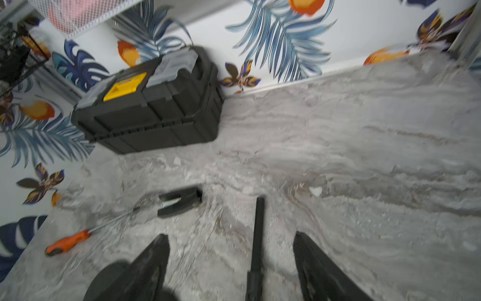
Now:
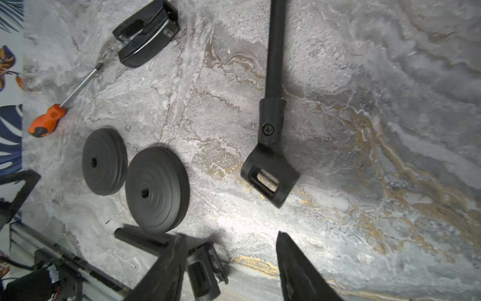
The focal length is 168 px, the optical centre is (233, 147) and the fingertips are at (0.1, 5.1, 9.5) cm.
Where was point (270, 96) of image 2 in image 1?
[253, 270]
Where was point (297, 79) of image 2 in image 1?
[271, 258]
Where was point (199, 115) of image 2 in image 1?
[204, 268]
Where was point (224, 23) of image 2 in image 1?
[229, 208]
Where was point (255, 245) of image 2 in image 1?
out of view
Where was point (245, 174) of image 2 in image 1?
out of view
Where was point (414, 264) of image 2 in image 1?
out of view
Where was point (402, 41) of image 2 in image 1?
[322, 248]
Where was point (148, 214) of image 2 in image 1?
out of view
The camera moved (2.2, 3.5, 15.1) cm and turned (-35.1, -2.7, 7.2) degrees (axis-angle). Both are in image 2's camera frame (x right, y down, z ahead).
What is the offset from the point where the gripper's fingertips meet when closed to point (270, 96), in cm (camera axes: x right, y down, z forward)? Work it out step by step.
Match in image 1: (253, 270)
Lens distortion: small, but non-square pixels can throw off triangulation
Depth ~ 16.4 cm
Right of the camera ~ 3.6 cm
Down from the camera ~ -4.6 cm
From the fingertips = (right, down, depth) - fingertips = (3.6, -4.6, 16.4) - (0.1, 5.1, 9.5) = (3.5, -9.7, 6.9) cm
Between the fingers? no
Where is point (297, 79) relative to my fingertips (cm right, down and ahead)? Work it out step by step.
Match in image 1: (271, 258)
Lens distortion: small, but non-square pixels can throw off triangulation
Depth ~ 17.1 cm
Right of the camera ~ 6.6 cm
Down from the camera ~ -6.4 cm
From the fingertips = (right, down, depth) - fingertips = (6.6, -6.4, 17.1) - (0.1, 5.1, 9.5) = (6.5, -11.5, 7.6) cm
Between the fingers? no
